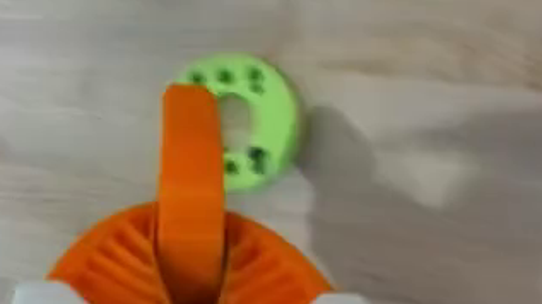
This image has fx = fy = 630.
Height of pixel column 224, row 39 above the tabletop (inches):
0.0
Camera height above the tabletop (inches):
16.1
